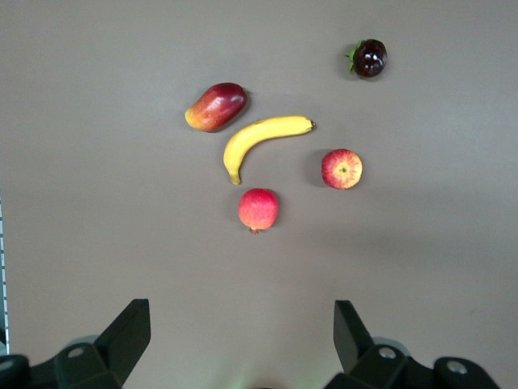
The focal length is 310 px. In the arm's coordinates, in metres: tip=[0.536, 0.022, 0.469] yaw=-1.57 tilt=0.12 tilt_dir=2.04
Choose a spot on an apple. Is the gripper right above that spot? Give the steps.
Apple: pixel (342, 168)
Going straight down, the gripper lands at: (281, 195)
Error right in the picture: about 0.111 m
Error up in the picture: about 0.056 m
Picture right, in the arm's axes = (cos(yaw), sin(yaw)) = (cos(-1.57), sin(-1.57)) = (0.001, -1.000)
Picture up, in the arm's axes = (-sin(yaw), cos(yaw)) = (1.000, 0.001)
Move = error right * picture right + error up * picture up = 0.111 * (0.001, -1.000) + 0.056 * (1.000, 0.001) = (0.056, -0.111) m
New position = tip + move = (0.536, 0.022) + (0.056, -0.111) = (0.592, -0.089) m
Length of the move = sqrt(0.056^2 + (-0.111)^2) = 0.124 m
Lined up (within 0.02 m)? 0.124 >= 0.02, so no
